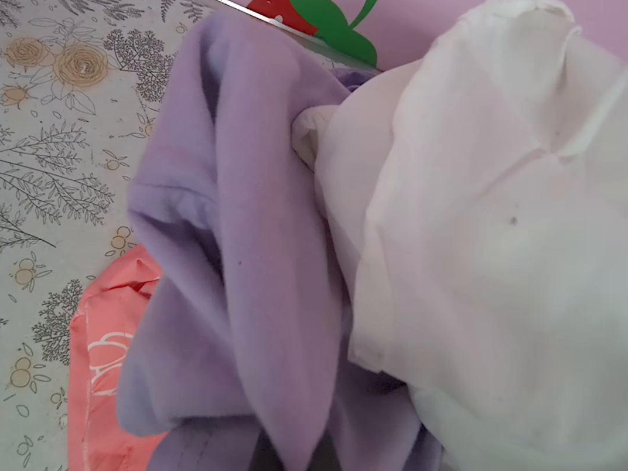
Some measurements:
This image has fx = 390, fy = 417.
How far is the point at 460,61 to the point at 131,202? Answer in mm. No need to be exact. Number only.
=> 100
What's the distance to the point at 115,85 from the camera position? Answer in mm. No need to be exact. Number only.
=> 317
Where along the depth axis is the point at 460,61, counting from the camera? Answer in mm. No need to be exact. Number only.
=> 108
the point at 529,42 vs the point at 25,426, which is further away
=> point at 25,426
Distance from the point at 0,115 to the point at 529,42? Answer in mm. No need to be exact. Number only.
=> 346
How much is the distance from the point at 115,85 to the point at 25,426? Answer in mm. No need to be exact. Number only.
=> 240
What's the depth to the point at 131,202? Answer in mm. No need to be exact. Number only.
=> 111
